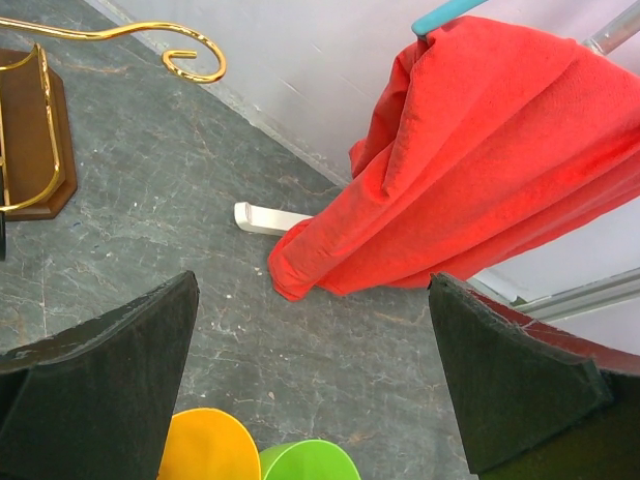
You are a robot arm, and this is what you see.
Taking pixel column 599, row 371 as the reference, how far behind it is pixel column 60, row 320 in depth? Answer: approximately 31.7 centimeters
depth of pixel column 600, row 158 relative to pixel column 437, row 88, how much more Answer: approximately 9.0 centimeters
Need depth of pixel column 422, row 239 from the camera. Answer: approximately 43.6 centimeters
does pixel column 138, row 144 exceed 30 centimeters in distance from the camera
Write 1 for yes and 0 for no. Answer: 1
